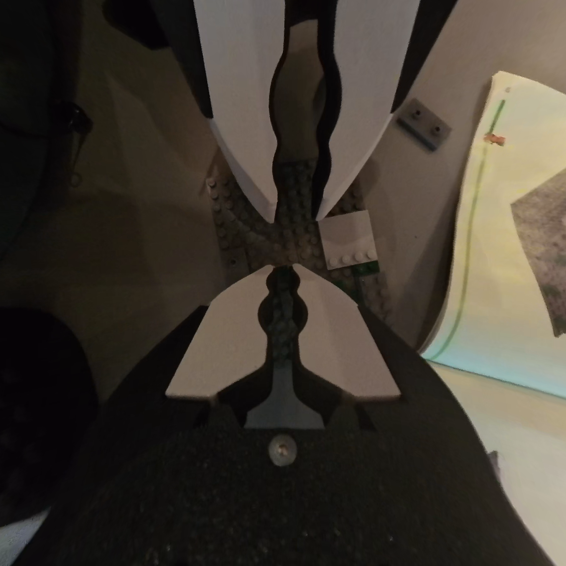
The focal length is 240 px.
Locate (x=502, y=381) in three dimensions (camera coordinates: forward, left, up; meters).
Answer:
(0.153, -0.141, -0.063)

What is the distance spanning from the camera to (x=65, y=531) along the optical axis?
1.65 inches

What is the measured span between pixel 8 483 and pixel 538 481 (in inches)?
12.60

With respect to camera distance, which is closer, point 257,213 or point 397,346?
point 397,346

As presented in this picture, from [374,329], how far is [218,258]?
0.107 meters

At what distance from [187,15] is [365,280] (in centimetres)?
12.9

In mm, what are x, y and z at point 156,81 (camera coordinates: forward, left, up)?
(153, 81, 130)

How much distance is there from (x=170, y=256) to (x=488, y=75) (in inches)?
9.40

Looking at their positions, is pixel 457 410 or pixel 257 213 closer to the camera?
pixel 457 410

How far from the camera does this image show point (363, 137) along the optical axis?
9.7 cm

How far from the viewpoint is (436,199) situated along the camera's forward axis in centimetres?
15.6

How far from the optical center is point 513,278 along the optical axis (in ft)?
0.464

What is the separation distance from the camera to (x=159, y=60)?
153mm

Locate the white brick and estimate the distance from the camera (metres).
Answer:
[349,242], 0.149 metres

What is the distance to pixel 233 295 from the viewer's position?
101 millimetres

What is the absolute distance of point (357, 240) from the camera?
5.85 inches

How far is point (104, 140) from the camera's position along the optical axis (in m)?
0.153

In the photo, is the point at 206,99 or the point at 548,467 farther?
the point at 548,467
